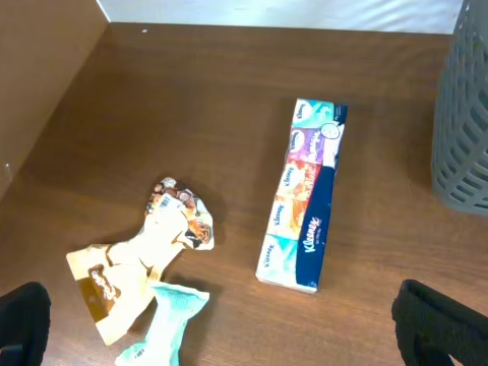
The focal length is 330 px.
I need the width of the long tissue pack at pixel (291, 259). Approximately 6.8 centimeters.
Taking depth into account, what's the distance between the long tissue pack at pixel (291, 259) and the teal packet at pixel (183, 300)? Approximately 15.1 centimeters.
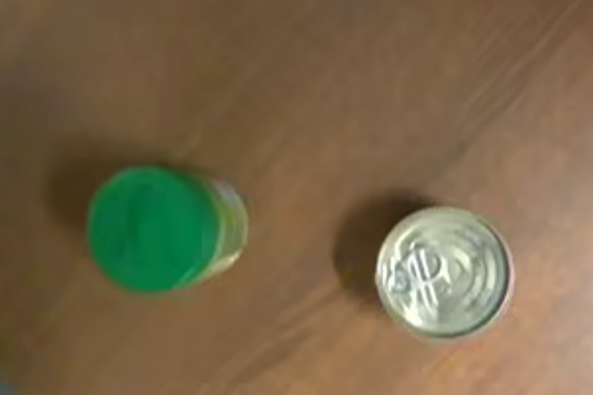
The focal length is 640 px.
I need the width of the small tin can at pixel (442, 264). Approximately 7.4 centimeters.
Taking depth into account, what's the distance between the small tin can at pixel (442, 264) and the green-lidded jar at pixel (167, 221)? Approximately 15.3 centimeters.
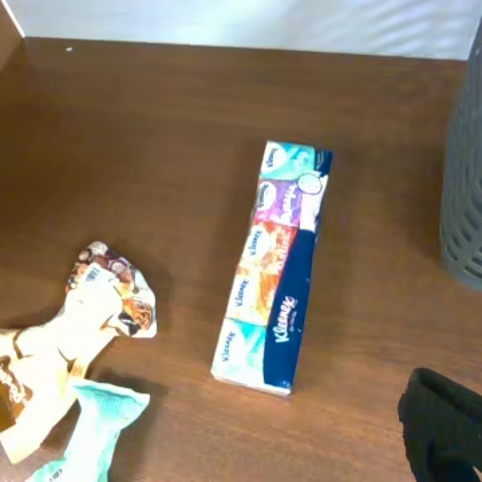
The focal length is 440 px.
Taking depth into account, what's the distance between the long tissue pack at pixel (257, 354) and the teal packet at pixel (114, 406)? Approximately 15.2 centimeters.
